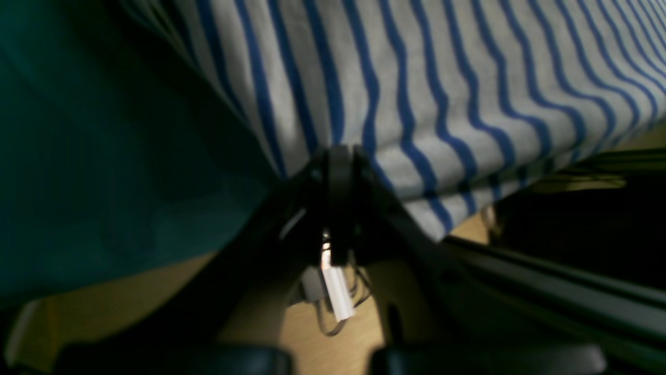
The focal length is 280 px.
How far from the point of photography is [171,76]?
0.477 feet

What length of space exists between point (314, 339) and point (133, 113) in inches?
39.26

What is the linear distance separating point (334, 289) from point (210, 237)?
856mm

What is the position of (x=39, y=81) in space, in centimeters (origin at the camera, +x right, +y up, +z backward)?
(-14.1, 5.1, -13.0)

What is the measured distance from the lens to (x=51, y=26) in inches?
5.11

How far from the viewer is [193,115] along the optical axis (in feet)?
0.50

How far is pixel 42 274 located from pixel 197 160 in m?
0.09

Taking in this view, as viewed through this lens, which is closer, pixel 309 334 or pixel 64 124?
pixel 64 124

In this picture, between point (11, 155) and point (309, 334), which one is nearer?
point (11, 155)

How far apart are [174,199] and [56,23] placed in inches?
3.85

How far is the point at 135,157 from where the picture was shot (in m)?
0.15

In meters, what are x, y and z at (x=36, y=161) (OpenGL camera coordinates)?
(-0.144, 0.014, -0.132)

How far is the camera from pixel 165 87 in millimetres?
147

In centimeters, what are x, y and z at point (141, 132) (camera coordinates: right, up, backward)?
(-10.4, 3.0, -14.8)

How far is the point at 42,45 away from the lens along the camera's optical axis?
0.13m

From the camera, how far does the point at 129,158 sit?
0.15 meters

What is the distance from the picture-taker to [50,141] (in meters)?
0.13

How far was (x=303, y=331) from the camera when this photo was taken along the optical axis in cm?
96.5

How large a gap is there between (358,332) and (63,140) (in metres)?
1.04
